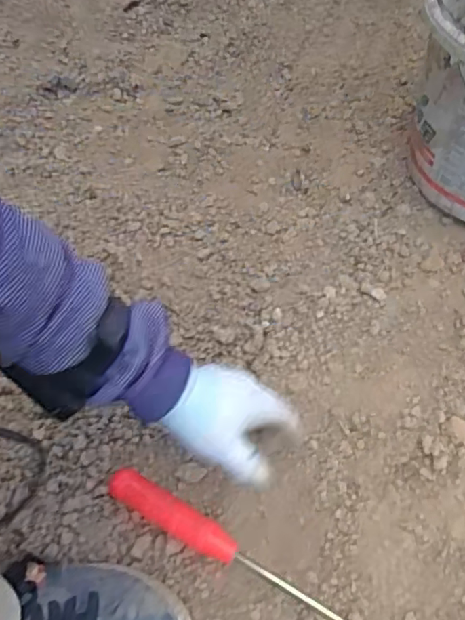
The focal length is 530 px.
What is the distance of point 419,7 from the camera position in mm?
890

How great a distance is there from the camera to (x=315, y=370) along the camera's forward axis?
23.02 inches

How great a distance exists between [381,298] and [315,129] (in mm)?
313

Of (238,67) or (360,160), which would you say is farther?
(238,67)

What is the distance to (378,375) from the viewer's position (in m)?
0.568

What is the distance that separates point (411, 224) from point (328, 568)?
400 mm

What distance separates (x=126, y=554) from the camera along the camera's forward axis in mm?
537

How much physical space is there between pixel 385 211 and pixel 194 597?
47.6 cm

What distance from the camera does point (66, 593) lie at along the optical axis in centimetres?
49.5

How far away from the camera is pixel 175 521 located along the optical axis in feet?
1.686

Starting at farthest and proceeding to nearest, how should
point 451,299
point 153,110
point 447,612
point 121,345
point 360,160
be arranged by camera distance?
point 153,110, point 360,160, point 451,299, point 447,612, point 121,345

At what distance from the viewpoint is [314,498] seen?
0.540 m

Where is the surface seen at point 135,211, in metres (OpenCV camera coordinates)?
(-0.126, -0.141, 0.740)

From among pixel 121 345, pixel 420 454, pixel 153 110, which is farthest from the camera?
pixel 153 110

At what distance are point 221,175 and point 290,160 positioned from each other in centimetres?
10.3

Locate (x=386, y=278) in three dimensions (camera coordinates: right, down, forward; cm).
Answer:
(19.1, -4.1, 63.2)

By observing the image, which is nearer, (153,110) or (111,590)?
(111,590)

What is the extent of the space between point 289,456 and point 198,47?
715mm

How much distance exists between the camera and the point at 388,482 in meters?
0.532

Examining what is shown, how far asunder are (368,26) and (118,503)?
846 mm

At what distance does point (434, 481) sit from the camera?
51.9 cm

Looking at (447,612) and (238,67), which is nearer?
(447,612)

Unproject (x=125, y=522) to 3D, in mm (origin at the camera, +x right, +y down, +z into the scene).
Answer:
(-89, 184, 546)
